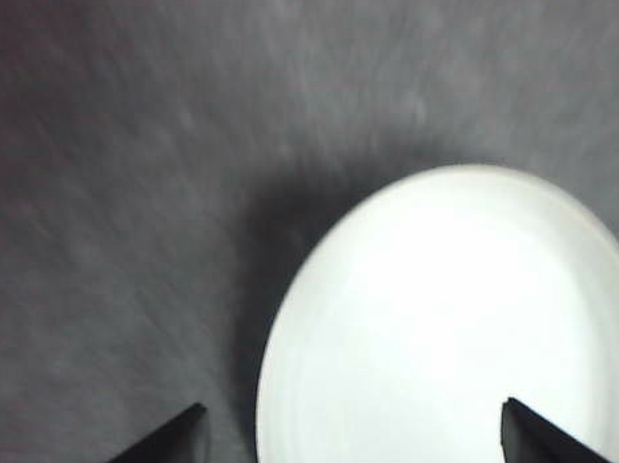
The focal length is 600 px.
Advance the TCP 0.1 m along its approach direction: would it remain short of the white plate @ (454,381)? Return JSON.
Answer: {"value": true}
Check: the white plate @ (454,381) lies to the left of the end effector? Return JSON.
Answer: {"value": false}
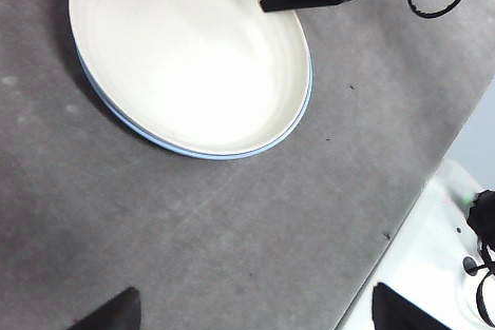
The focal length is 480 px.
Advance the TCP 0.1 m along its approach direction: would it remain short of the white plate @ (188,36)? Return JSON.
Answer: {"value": true}
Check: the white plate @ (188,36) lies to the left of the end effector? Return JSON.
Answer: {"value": true}
